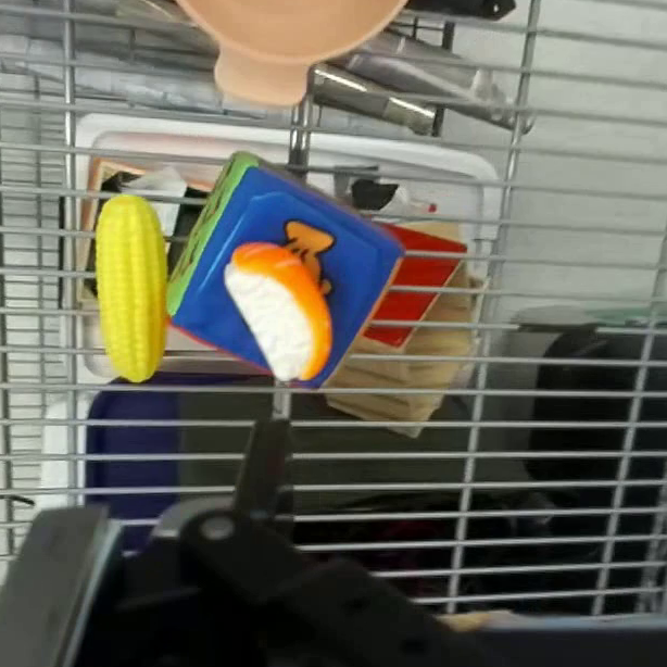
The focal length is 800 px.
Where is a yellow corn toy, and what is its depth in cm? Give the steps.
Pixel: (133, 265)
Opposite edges: (126, 195), (138, 382)
Size in the image = sqrt((138 - 126)**2 + (382 - 195)**2) = 187 px
Physical size ~ 8.8 cm
Distance = focal length * physical size / size in the image = 800 * 8.8 / 187 = 37.6 cm
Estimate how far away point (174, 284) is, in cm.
35.4
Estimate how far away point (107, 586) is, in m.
0.10
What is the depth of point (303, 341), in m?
0.31
